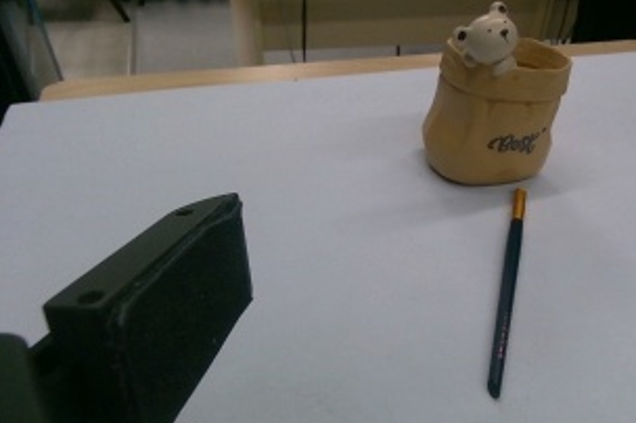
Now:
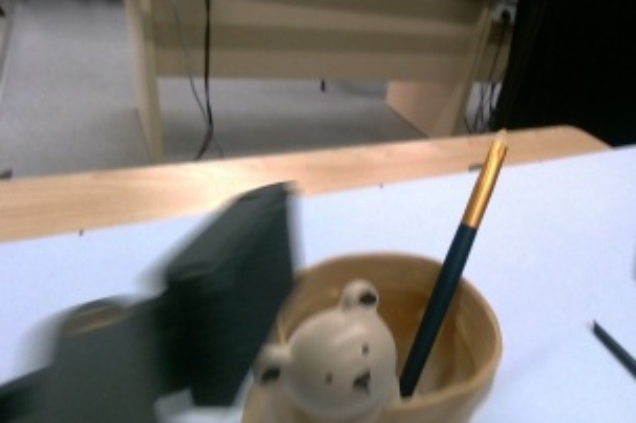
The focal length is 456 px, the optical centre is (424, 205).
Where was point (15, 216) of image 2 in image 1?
[247, 82]
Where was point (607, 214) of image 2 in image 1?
out of view
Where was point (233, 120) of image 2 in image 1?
hidden
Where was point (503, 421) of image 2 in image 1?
[576, 161]
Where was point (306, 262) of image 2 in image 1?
hidden
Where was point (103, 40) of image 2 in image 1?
[206, 34]
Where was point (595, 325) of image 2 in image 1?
out of view
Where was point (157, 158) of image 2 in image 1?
hidden
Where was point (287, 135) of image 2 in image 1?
hidden
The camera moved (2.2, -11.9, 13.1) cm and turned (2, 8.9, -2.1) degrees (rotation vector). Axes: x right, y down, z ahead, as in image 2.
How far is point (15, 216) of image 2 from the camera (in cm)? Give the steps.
Same point in image 1: (247, 82)
Lens distortion: small
Corrected for the turn = (247, 82) rotated by (-2, -8.9, 2.1) degrees = (167, 82)
Parallax in x = 167 − 15 = 152 px
Pixels from centre = 167 − 424 = -257 px
Depth = (focal length × move right − pixels from centre × move ahead) / parallax = (456 × 2.2 − (-257) × 13.1) / 152 = (1003.2 − (-3366.7)) / 152 = 4369.9 / 152 = 28.7 cm
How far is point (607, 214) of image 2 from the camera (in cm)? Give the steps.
Same point in image 1: out of view, so can't triangulate
Depth by eye ≈ 41.6 cm
